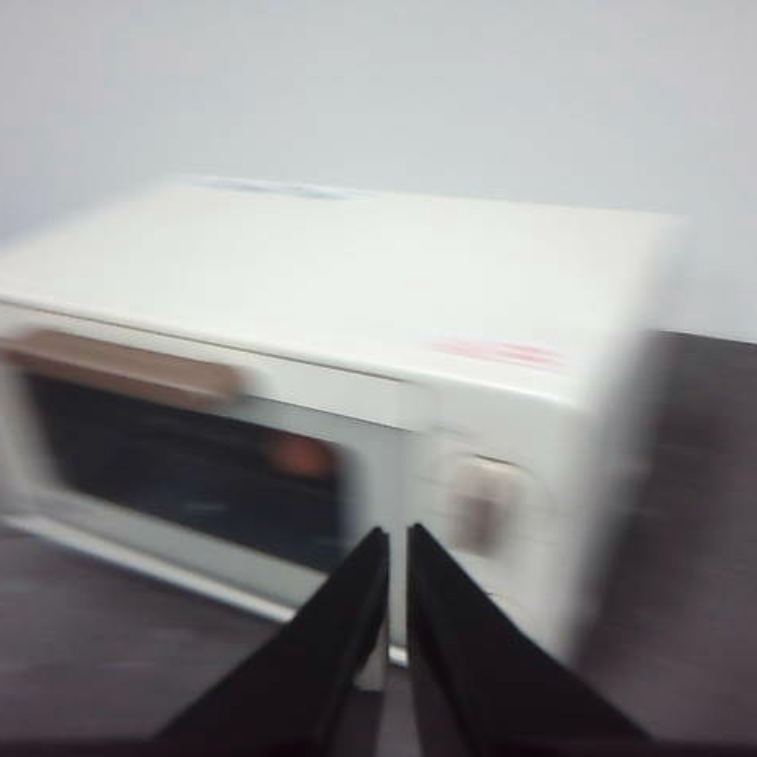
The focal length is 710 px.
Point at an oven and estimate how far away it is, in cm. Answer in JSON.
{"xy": [320, 380], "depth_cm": 29.7}
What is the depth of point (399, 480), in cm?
30.6
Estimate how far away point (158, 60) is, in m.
0.74
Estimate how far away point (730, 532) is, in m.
0.47
